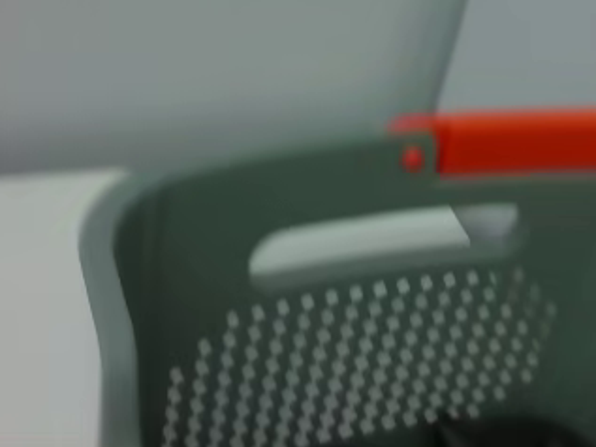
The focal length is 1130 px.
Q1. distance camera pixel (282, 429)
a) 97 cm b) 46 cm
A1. b)

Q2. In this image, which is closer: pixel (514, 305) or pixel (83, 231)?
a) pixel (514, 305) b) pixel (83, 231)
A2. b)

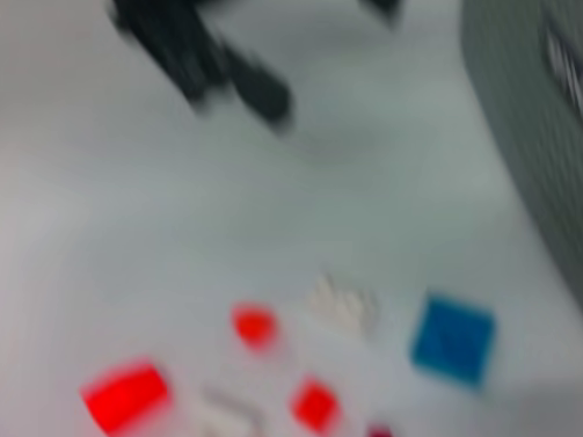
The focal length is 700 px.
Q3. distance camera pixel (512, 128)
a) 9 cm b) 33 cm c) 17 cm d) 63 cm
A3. b)

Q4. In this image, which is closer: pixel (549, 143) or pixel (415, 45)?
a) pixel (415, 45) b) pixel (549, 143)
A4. b)

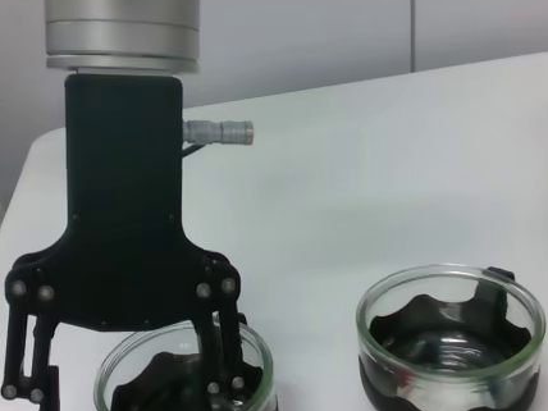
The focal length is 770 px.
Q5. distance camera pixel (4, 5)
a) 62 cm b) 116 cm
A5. a)

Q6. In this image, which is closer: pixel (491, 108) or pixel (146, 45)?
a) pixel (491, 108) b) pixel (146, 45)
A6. b)

